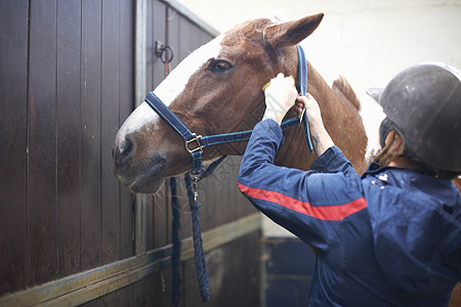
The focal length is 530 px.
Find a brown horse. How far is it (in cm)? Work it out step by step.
Location: (233, 104)
Opposite edges: (116, 141), (345, 82)
Size in pixels = √((345 − 116)² + (141 − 82)²) = 236 px
Real size ≈ 70.4 cm
Distance from the camera = focal length × real size ÷ size in pixels = 530 × 70.4 ÷ 236 = 158.1 cm
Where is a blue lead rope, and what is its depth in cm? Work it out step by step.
Location: (198, 242)
Opposite edges: (187, 174), (205, 301)
Size in pixels = √((205 − 187)² + (301 − 174)²) = 128 px
Real size ≈ 43.0 cm
Distance from the camera = focal length × real size ÷ size in pixels = 530 × 43.0 ÷ 128 = 178.0 cm
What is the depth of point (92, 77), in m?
1.658
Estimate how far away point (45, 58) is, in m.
1.478
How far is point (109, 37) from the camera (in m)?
1.737
